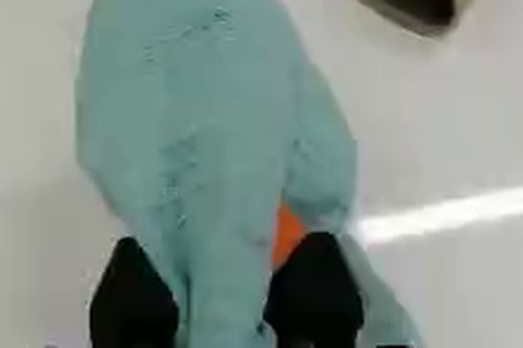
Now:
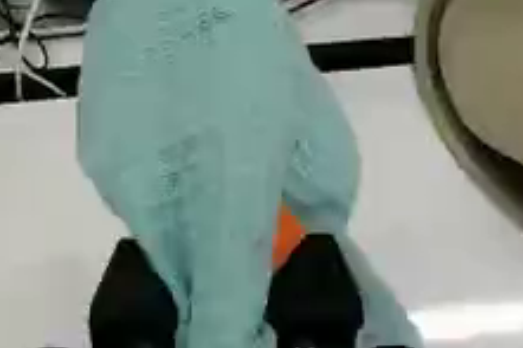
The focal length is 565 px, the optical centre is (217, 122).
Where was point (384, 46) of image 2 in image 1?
out of view
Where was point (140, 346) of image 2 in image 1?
on the gripper
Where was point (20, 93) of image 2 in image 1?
out of view
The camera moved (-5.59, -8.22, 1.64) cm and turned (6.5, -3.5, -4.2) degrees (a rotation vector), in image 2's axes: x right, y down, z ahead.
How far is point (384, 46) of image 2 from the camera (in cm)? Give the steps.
Match in image 1: out of view, so can't triangulate
Depth ≈ 43.3 cm
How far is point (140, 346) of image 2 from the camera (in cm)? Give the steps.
Match in image 1: it moves with the camera, so can't triangulate
Depth ≈ 12.5 cm
